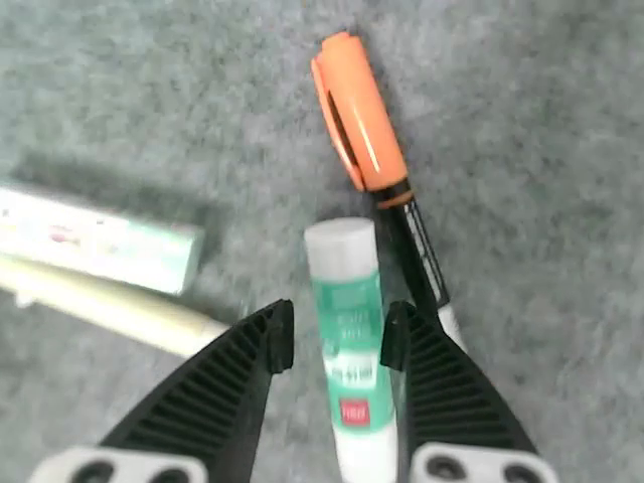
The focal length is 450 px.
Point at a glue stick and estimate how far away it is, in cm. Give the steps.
Position in the image: (347, 282)
Opposite edges: (322, 355), (380, 348)
Size in the image = √((380 - 322)² + (355 - 348)²) = 58 px
Real size ≈ 1.7 cm
Distance = focal length × real size / size in the image = 450 × 1.7 / 58 = 13.2 cm
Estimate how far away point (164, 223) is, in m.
0.13
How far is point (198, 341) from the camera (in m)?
0.13
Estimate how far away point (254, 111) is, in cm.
13.0
